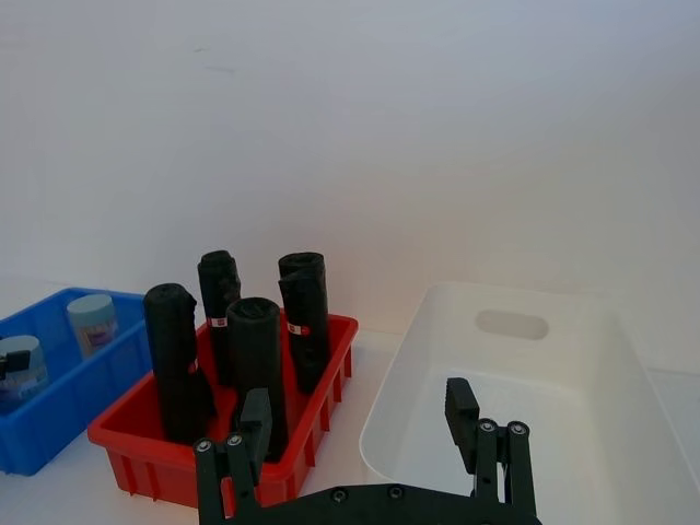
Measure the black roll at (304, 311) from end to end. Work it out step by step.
Real span ≈ 15.7 cm
Opposite edges: (300, 253), (310, 392)
Apparent span = √((310 − 300)² + (392 − 253)²) = 139 px
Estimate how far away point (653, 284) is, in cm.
49.7
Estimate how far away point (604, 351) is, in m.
0.434
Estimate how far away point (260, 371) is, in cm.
34.8
